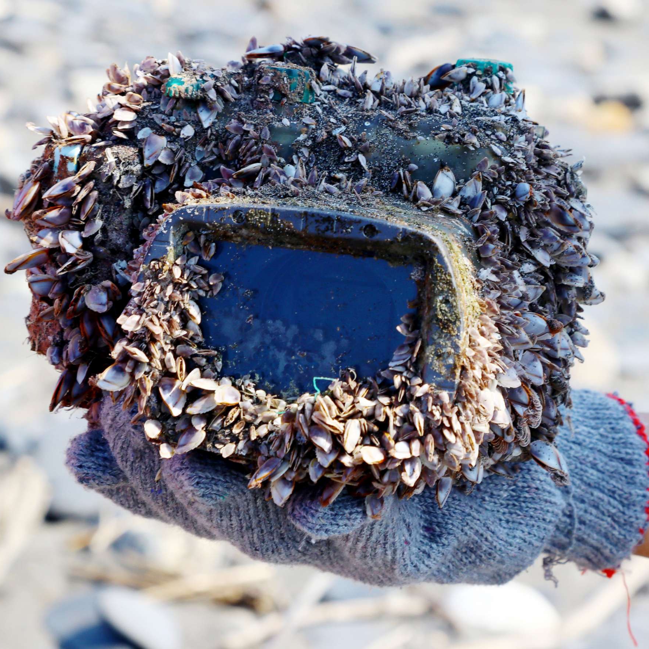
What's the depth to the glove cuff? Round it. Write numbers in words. sixteen inches
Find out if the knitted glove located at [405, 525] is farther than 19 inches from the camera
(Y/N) N
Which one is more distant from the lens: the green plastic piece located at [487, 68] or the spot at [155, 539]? the spot at [155, 539]
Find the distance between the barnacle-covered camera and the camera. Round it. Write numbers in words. fourteen inches
